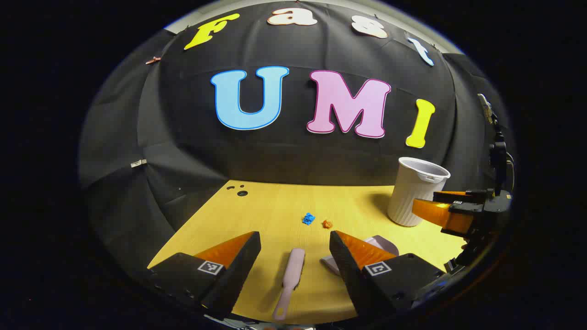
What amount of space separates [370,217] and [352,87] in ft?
1.891

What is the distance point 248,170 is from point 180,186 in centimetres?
39.7

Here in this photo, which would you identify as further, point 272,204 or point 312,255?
point 272,204

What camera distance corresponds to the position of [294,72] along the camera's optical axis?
457 mm

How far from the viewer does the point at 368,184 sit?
69.5 centimetres

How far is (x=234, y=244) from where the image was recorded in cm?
11.8

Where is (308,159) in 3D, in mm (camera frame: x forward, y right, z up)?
(644, 67, 43)

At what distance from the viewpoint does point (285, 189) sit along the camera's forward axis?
2.293 ft

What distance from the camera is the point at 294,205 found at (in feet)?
1.891

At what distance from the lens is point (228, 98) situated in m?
0.506

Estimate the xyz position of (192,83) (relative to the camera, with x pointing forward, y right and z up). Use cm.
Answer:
(46.2, -48.2, 45.8)

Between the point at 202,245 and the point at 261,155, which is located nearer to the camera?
the point at 202,245

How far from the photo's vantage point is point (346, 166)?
0.652 m

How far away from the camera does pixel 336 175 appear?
679 mm

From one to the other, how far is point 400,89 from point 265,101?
60.2 cm

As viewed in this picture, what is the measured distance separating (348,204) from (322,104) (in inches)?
18.67
